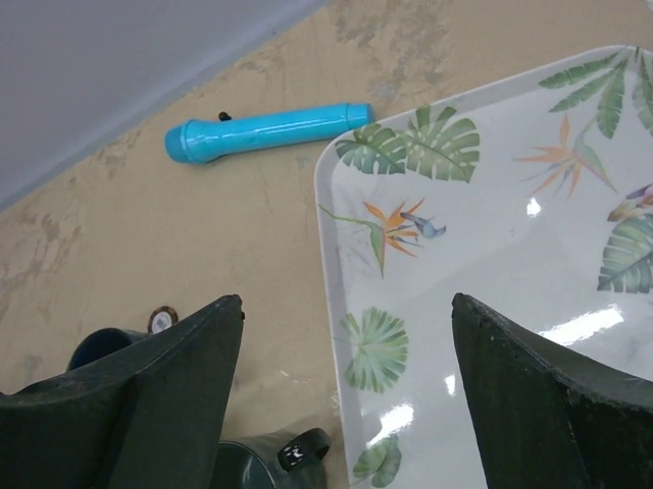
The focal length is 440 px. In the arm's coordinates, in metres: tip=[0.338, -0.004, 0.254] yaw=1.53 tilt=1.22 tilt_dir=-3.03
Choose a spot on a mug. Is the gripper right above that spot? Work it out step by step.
Mug: pixel (271, 460)
Where the gripper would land: (457, 384)
Gap right in the image ≈ -0.122 m
Gap up in the image ≈ -0.053 m
Image right, in the arm's axes = (cos(yaw), sin(yaw)) = (cos(1.53), sin(1.53)) = (0.041, 0.999)
Image up, in the arm's axes = (-sin(yaw), cos(yaw)) = (-0.999, 0.041)
Move = gap right × image right + gap up × image up = -0.122 × (0.041, 0.999) + (-0.053) × (-0.999, 0.041) = (0.048, -0.124) m
Goal = tip + move = (0.338, -0.004) + (0.048, -0.124) = (0.386, -0.128) m
Length of the move = √(0.048² + (-0.124)²) = 0.133 m
Lined up (within 0.02 m)? 0.133 ≥ 0.02, so no
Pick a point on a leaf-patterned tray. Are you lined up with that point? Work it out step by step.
Leaf-patterned tray: pixel (530, 196)
Where the gripper would land: (457, 384)
Gap right in the image ≈ 0.074 m
Gap up in the image ≈ 0.144 m
Image right, in the arm's axes = (cos(yaw), sin(yaw)) = (cos(1.53), sin(1.53)) = (0.041, 0.999)
Image up, in the arm's axes = (-sin(yaw), cos(yaw)) = (-0.999, 0.041)
Move = gap right × image right + gap up × image up = 0.074 × (0.041, 0.999) + 0.144 × (-0.999, 0.041) = (-0.141, 0.080) m
Goal = tip + move = (0.338, -0.004) + (-0.141, 0.080) = (0.197, 0.076) m
Length of the move = √((-0.141)² + 0.080²) = 0.162 m
Lined up (within 0.02 m)? 0.162 ≥ 0.02, so no
